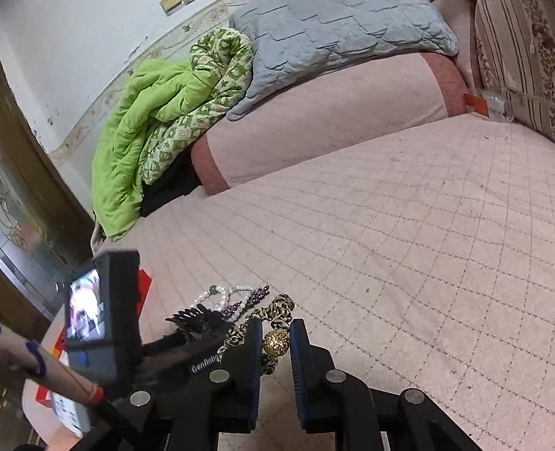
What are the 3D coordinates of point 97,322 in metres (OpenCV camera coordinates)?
(-0.109, 0.055, 0.119)

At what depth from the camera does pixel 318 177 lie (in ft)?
1.59

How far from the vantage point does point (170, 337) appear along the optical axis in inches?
9.76

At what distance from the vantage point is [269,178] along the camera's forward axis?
1.942 feet

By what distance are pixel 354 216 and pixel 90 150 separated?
4.279ft

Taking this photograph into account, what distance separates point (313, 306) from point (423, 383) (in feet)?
0.44

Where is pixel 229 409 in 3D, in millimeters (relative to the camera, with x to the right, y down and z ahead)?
(-14, 53, 60)

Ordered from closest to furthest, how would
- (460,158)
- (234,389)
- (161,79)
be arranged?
(234,389) < (460,158) < (161,79)

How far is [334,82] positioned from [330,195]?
34.4cm

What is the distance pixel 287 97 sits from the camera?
596 mm

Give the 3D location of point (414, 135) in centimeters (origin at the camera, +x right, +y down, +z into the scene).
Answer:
(29.1, -20.1, 47.5)

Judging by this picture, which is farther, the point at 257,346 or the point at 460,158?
the point at 460,158

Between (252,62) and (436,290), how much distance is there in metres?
0.66

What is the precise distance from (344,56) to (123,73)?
86.7cm

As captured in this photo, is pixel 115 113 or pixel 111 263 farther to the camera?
pixel 115 113

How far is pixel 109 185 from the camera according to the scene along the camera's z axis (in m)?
0.74

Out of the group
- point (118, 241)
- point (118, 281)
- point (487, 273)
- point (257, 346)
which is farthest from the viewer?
point (118, 241)

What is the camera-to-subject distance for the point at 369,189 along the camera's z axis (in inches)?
14.81

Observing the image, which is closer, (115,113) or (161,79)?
(161,79)

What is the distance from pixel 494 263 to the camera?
0.18 meters

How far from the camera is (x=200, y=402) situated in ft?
0.19

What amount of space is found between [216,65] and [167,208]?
44.9cm

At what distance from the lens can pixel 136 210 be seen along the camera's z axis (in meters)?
0.80
